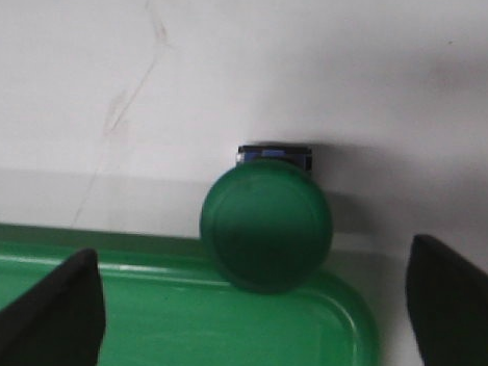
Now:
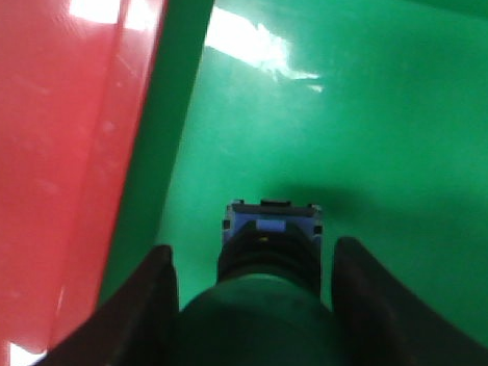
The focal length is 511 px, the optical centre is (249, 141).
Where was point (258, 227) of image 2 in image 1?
moved
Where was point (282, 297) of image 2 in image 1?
moved
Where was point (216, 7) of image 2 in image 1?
out of view
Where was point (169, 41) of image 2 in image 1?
out of view
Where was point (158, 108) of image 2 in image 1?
out of view
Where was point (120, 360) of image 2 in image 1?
on the gripper
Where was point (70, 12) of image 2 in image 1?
out of view
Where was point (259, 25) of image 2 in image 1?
out of view
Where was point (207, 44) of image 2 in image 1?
out of view
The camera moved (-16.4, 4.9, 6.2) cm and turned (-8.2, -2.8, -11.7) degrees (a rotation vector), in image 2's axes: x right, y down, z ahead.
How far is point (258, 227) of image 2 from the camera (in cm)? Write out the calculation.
In image 1: it moved, so can't triangulate
Depth ≈ 14.7 cm
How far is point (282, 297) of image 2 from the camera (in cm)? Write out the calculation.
In image 1: it moved, so can't triangulate
Depth ≈ 10.4 cm
